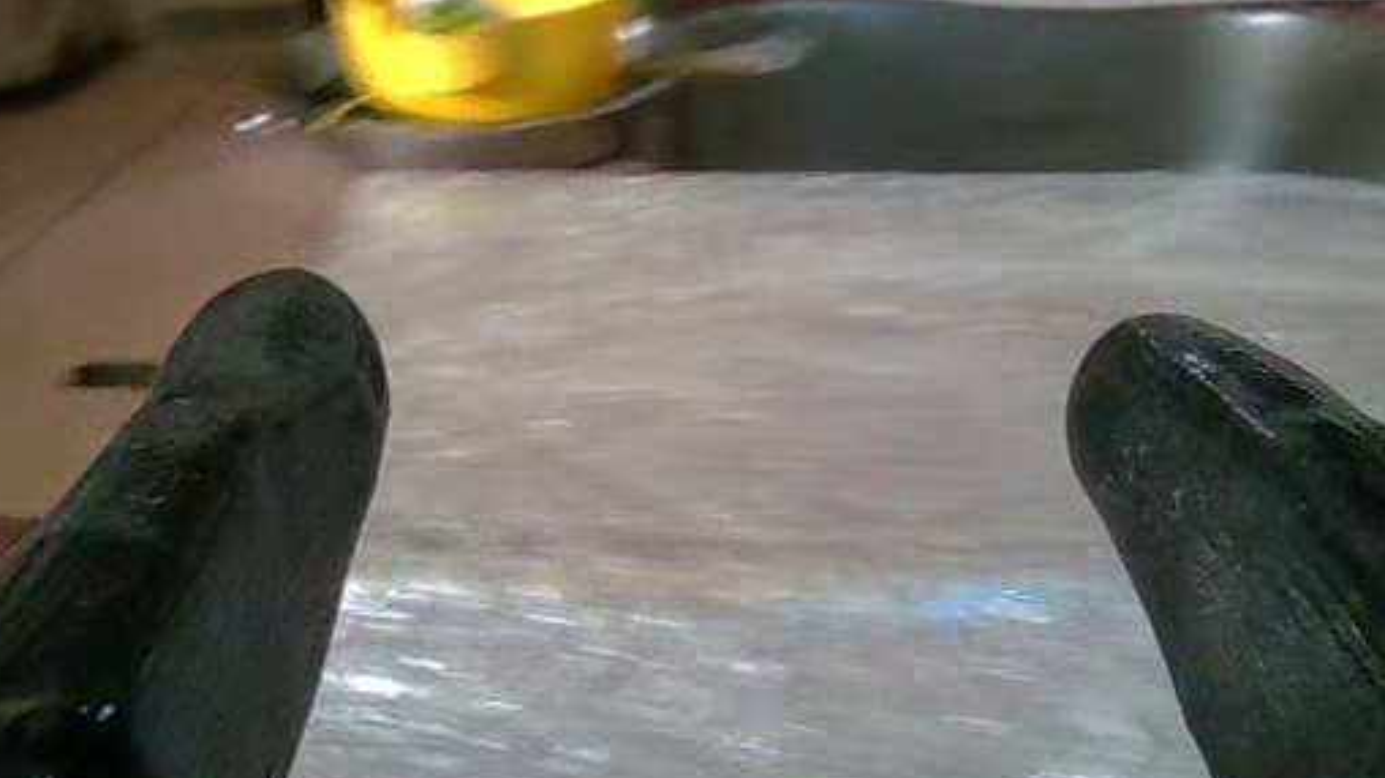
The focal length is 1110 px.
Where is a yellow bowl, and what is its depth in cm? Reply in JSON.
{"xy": [548, 58], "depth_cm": 40.3}
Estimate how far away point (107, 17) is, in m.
0.52
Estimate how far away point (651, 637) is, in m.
0.23
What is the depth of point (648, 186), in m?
0.36
